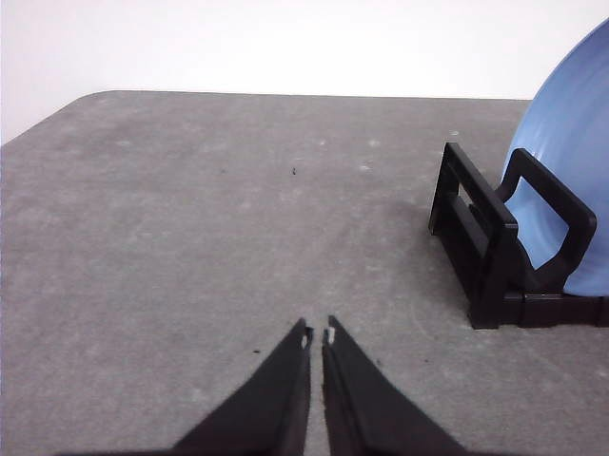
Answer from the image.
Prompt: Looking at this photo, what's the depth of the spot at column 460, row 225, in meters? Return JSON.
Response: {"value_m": 0.313}

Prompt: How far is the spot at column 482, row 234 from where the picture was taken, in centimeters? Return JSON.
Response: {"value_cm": 29.0}

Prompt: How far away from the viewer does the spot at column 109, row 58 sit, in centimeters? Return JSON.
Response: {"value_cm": 68.7}

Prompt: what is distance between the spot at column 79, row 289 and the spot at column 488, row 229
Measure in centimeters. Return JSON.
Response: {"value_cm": 27.6}

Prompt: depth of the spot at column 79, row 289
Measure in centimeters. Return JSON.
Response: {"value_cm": 30.5}

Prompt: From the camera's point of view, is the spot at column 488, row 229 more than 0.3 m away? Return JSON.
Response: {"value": false}

